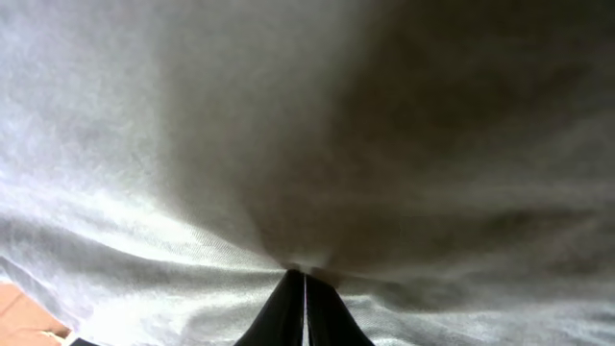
What is the direct line distance between the spot at pixel (x=161, y=249) and the spot at pixel (x=593, y=253) in centimetres? 13.4 centimetres
the depth at the spot at pixel (x=350, y=165) in centimetres? 8.2 centimetres or so.
What's the camera depth reading for the spot at pixel (x=593, y=253) in centimetres? Close to 7.7 centimetres.
Is the spot at pixel (x=129, y=152) at less than 20 centimetres from the camera? (yes/no) yes
Can you see whether the spot at pixel (x=391, y=255) or the spot at pixel (x=161, y=249) is farther from the camera? Looks like the spot at pixel (x=161, y=249).
Estimate depth: the spot at pixel (x=491, y=159). Give it in centimetres. Roughly 7.3 centimetres.
